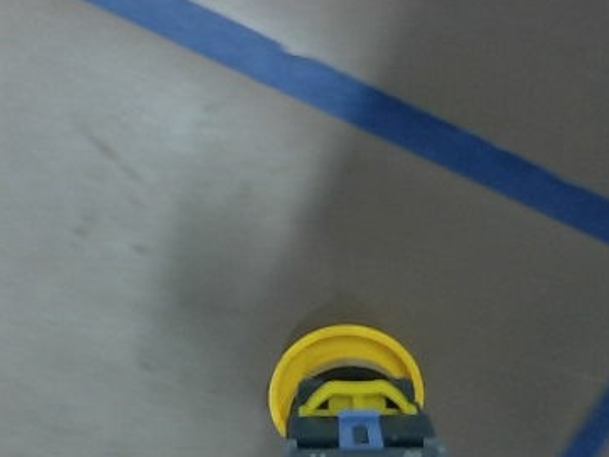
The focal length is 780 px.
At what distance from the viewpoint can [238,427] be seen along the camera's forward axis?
21.6 cm

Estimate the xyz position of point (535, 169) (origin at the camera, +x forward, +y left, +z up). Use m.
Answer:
(0.202, -0.060, 0.015)

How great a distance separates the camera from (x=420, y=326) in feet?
0.693

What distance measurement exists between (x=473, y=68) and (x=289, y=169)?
5.2 cm

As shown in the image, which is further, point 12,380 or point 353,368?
point 12,380

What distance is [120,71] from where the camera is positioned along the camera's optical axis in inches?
7.44

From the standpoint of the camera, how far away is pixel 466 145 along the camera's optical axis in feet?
0.654

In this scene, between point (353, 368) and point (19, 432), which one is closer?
point (353, 368)

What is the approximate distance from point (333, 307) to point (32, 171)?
3.32 inches

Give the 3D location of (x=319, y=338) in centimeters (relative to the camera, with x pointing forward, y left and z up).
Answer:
(20.3, -0.4, -2.9)

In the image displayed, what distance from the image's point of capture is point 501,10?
0.192 metres

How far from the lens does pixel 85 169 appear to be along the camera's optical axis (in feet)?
0.637

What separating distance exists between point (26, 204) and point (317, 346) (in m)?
0.082

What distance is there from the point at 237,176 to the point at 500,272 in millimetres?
75

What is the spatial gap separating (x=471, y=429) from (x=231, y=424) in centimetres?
6.8

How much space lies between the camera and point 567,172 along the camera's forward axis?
20.3 centimetres

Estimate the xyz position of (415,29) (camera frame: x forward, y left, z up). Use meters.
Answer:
(0.192, -0.027, 0.048)

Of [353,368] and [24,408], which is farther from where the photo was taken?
[24,408]

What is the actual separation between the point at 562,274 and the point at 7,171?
0.479 feet

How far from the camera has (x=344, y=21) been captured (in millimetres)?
190

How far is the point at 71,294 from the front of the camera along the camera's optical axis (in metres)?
0.202
